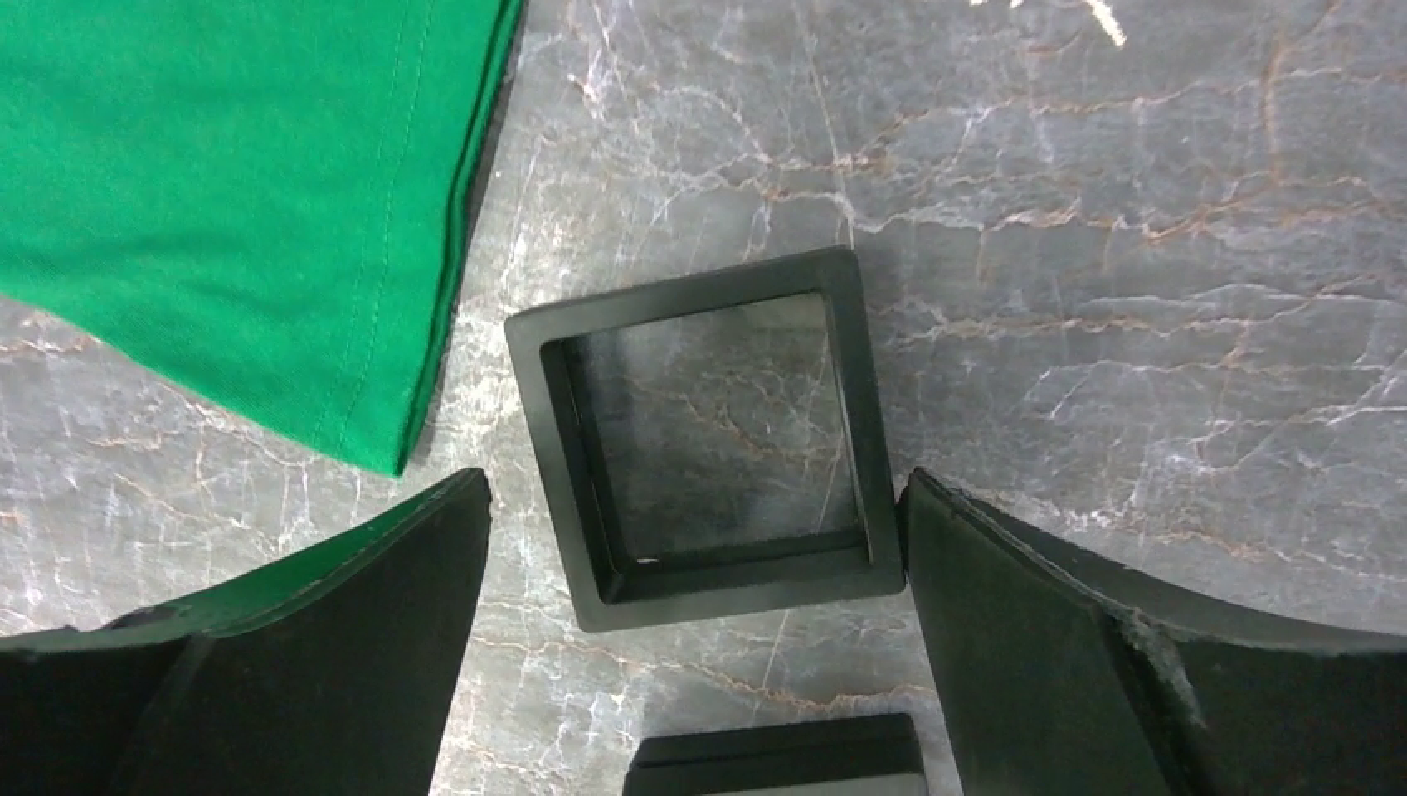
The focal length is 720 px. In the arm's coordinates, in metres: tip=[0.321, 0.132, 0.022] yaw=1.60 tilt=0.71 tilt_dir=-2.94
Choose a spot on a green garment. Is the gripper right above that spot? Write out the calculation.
Green garment: at (241, 140)
Going straight down, the gripper lands at: (702, 462)
Gap right in the picture ≈ -0.105 m
Gap up in the picture ≈ 0.072 m
Picture right, in the arm's axes = (cos(yaw), sin(yaw)) = (cos(1.60), sin(1.60)) = (-0.029, 1.000)
Picture up, in the arm's axes = (-sin(yaw), cos(yaw)) = (-1.000, -0.029)
Move = gap right × picture right + gap up × picture up = -0.105 × (-0.029, 1.000) + 0.072 × (-1.000, -0.029) = (-0.069, -0.107) m
Goal = tip + move = (0.321, 0.132) + (-0.069, -0.107) = (0.252, 0.025) m
Distance to move = √((-0.069)² + (-0.107)²) = 0.127 m
Lined up (within 0.02 m)? 0.127 ≥ 0.02, so no
